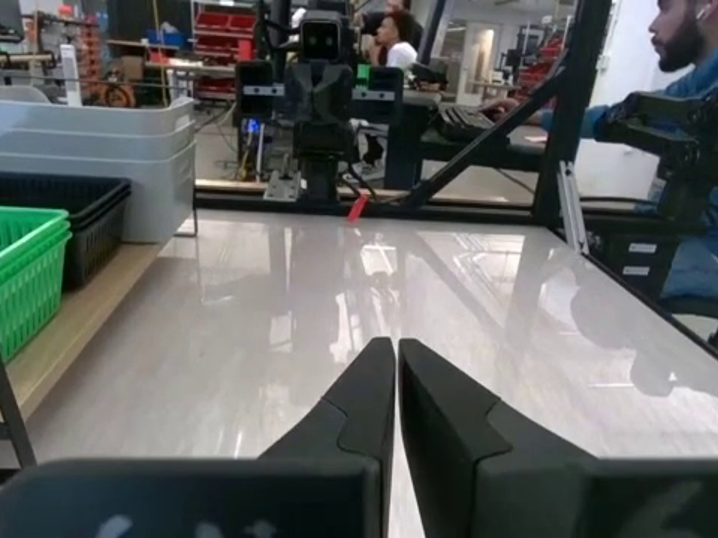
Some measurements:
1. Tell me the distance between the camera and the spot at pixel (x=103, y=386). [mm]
290
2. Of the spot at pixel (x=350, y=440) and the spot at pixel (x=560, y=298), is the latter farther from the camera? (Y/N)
Y.
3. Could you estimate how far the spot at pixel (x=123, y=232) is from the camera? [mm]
432
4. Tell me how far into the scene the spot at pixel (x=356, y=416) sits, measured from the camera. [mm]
69
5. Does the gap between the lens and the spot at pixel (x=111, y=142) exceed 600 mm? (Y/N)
N.
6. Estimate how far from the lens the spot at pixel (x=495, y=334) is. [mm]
380
